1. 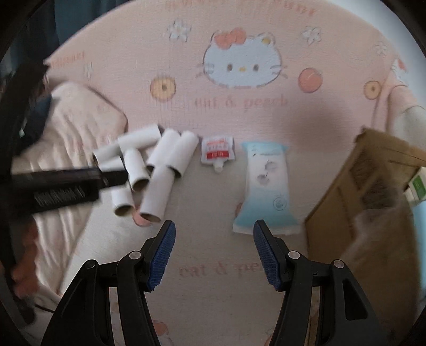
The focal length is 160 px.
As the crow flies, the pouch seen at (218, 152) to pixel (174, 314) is 321 mm.
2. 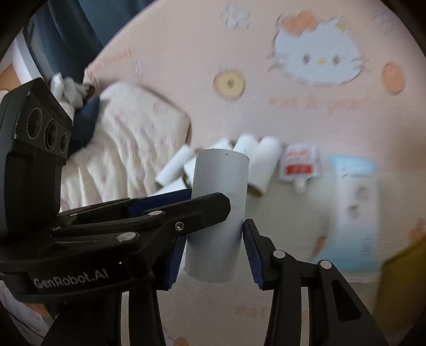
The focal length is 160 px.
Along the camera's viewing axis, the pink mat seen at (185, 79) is 338 mm out.
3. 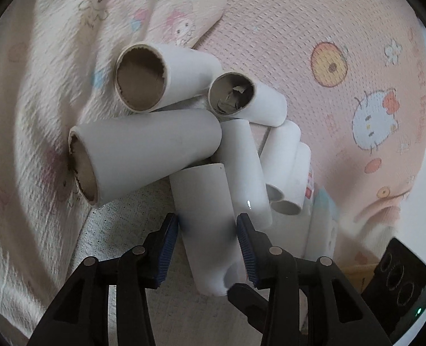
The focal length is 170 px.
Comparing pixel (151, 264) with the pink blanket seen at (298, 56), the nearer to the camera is pixel (151, 264).
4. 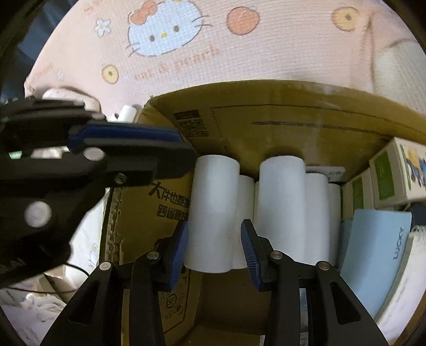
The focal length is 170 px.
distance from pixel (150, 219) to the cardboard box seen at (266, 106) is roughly 118 mm
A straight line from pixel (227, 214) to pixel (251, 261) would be 61 mm long.
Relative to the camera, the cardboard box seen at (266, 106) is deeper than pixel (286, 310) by 66 mm.
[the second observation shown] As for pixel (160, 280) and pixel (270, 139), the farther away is pixel (270, 139).
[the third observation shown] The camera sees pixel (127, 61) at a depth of 75 mm.
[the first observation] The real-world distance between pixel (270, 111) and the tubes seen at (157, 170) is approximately 272 mm.
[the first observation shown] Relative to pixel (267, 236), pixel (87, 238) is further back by 155 mm.
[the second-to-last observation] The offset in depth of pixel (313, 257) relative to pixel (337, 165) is -74 mm.
